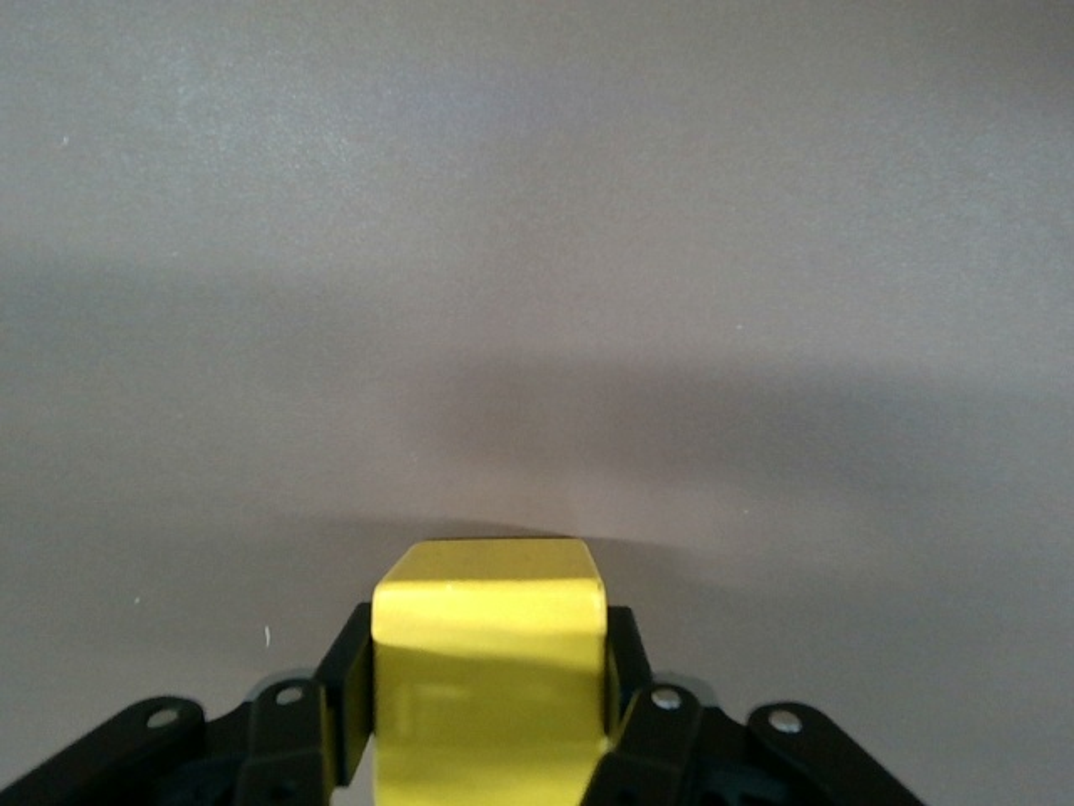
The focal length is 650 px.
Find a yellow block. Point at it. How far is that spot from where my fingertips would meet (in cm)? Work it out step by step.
Where the fingertips would meet: pixel (498, 642), depth ≈ 16.4 cm
Yellow block: pixel (490, 628), depth ≈ 13.2 cm
Ahead = object depth − fingertip depth = 13.2 − 16.4 = -3.2 cm
Right of the fingertips ≈ 0.1 cm
Down from the fingertips ≈ -1.4 cm
Straight-line distance = √(ahead² + right² + down²) = √((-3.2)² + 0.1² + (-1.4)²) = 3.5 cm
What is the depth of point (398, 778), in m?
0.132
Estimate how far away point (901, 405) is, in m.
0.174
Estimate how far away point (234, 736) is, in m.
0.107
